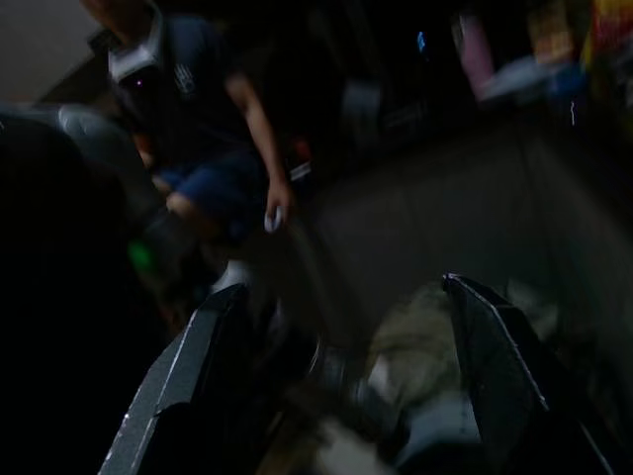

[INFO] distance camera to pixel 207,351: 3.1 inches
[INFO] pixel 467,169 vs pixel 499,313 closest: Pixel 499,313
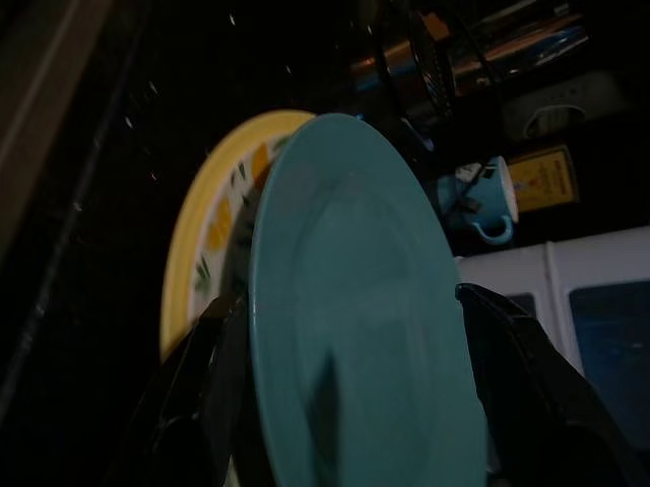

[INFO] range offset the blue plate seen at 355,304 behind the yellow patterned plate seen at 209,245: 2.3 inches
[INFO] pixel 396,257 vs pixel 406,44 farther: Pixel 406,44
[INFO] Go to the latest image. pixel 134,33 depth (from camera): 6.8 inches
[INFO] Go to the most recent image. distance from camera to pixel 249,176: 6.2 inches
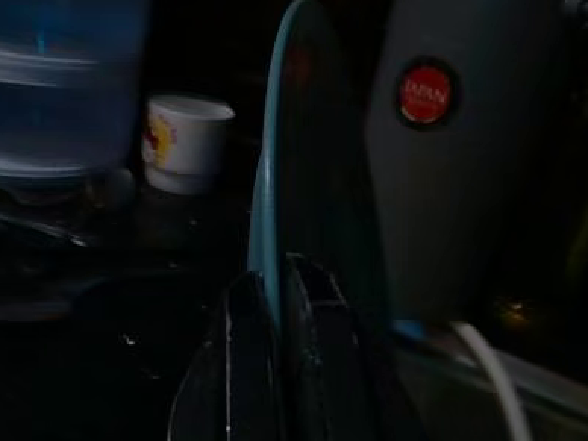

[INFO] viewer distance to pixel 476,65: 15.4 inches
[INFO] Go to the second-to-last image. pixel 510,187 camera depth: 17.5 inches
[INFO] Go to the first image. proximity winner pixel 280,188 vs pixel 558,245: Pixel 558,245
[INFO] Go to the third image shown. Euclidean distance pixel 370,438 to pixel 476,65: 14.1 inches
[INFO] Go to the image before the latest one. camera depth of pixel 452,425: 9.0 inches
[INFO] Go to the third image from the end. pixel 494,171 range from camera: 37.6 inches
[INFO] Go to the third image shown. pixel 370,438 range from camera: 2.9 inches
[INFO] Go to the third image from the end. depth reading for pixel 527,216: 37.2 inches
